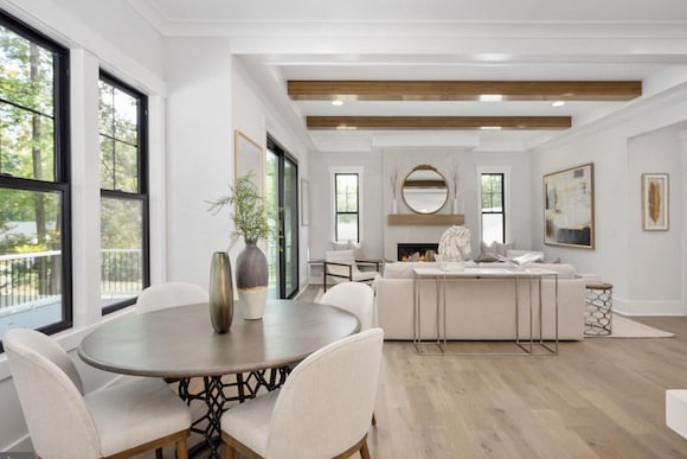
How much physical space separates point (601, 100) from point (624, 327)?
258 cm

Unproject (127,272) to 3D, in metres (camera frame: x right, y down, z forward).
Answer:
(-1.56, 0.31, 2.85)

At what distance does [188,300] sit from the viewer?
8.40ft

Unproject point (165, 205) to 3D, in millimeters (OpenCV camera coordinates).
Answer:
(-1413, -188, 3131)

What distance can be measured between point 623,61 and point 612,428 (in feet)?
9.54

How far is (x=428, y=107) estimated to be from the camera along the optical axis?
5.55 meters

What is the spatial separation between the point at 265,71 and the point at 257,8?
0.69m

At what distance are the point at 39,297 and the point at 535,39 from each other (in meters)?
3.90

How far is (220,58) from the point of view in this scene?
3.17 m

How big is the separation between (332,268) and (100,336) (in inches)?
186

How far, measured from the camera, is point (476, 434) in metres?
2.28

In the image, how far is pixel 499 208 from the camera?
312 inches

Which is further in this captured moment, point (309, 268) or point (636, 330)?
point (309, 268)

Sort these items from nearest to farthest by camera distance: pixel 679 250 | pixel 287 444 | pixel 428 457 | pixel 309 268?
pixel 287 444 < pixel 428 457 < pixel 679 250 < pixel 309 268

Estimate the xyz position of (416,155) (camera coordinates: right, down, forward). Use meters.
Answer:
(1.35, -1.36, 7.48)

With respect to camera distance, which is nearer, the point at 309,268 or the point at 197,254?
the point at 197,254

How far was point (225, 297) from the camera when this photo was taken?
1.73 metres

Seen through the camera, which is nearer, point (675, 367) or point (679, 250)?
point (675, 367)

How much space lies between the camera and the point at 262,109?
4207 millimetres

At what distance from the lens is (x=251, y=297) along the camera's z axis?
1969 millimetres

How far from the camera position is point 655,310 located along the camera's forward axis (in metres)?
5.23

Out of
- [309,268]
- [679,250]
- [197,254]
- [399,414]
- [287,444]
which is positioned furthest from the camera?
[309,268]

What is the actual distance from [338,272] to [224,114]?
3573 millimetres
